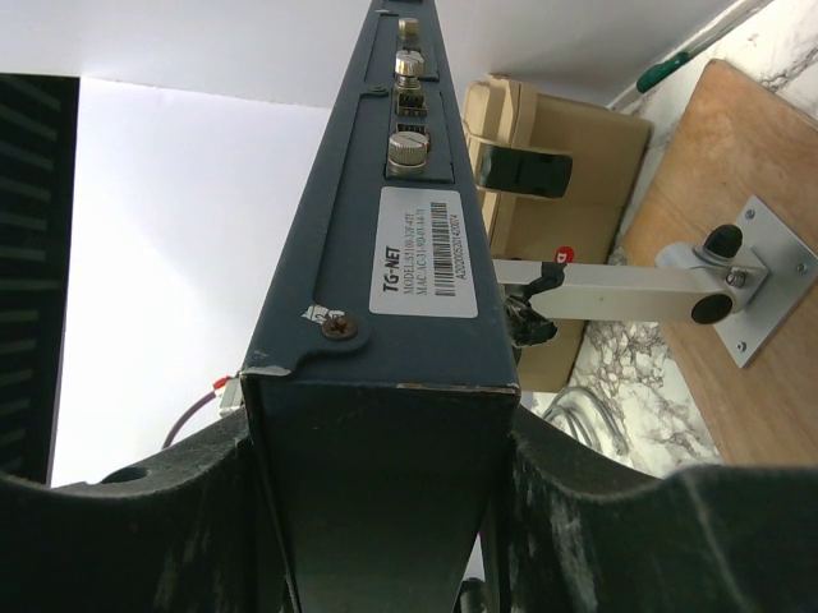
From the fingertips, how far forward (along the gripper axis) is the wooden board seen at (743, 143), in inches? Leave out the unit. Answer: 11.6
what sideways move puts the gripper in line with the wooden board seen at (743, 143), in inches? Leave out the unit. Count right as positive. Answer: 11.3
